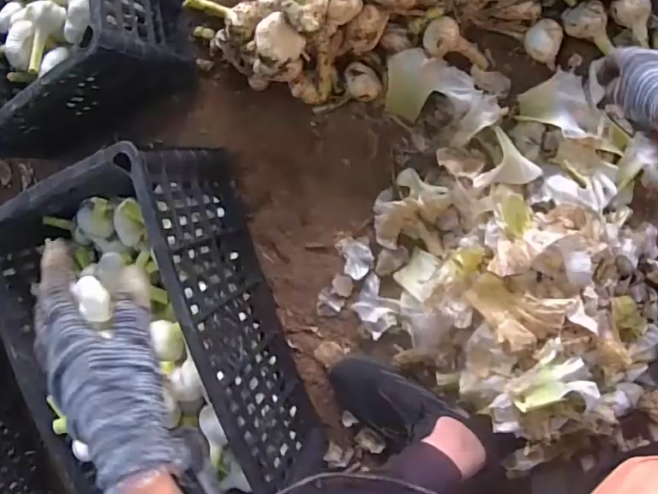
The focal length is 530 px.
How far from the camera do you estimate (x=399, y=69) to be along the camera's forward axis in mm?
597

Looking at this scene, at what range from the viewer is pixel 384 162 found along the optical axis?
66.7 centimetres

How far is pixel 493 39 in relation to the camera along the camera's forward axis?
594 millimetres

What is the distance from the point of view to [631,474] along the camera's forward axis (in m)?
0.365

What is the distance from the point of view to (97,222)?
2.063 feet

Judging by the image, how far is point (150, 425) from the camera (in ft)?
0.918
